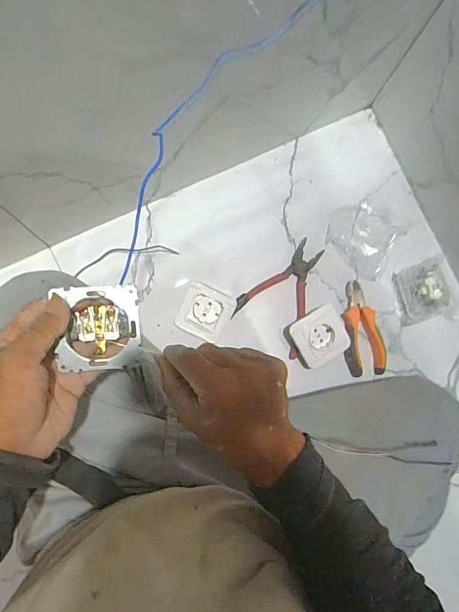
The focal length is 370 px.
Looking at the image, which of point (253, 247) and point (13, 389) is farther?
point (253, 247)

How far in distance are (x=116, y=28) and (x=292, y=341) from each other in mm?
521

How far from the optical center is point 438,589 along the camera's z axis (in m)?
0.768

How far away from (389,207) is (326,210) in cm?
10.7

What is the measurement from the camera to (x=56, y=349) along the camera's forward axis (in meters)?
0.310

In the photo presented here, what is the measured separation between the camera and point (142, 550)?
0.906 feet

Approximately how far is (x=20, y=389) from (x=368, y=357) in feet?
1.750

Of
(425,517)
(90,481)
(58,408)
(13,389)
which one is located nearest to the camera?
(13,389)

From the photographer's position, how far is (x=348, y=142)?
690 millimetres

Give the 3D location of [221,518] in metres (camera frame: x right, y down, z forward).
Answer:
(-0.008, 0.204, 0.333)

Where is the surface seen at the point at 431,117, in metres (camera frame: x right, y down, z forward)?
(0.296, -0.270, 0.605)

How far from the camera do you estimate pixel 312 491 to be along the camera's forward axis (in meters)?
0.309

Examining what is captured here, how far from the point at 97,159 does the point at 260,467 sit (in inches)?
22.93

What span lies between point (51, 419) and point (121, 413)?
15.4cm

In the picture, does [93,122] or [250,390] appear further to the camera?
[93,122]

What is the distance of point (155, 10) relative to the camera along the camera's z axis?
59.6 cm

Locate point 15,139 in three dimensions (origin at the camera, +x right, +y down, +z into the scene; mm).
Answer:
(-323, -244, 598)

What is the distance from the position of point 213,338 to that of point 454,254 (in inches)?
18.46

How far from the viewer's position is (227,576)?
10.80 inches

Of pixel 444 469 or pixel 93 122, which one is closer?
pixel 444 469

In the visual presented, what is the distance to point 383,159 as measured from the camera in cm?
68.8

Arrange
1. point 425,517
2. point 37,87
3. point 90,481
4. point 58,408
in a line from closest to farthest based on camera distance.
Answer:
point 58,408, point 90,481, point 425,517, point 37,87

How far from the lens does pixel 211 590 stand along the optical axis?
0.257 metres
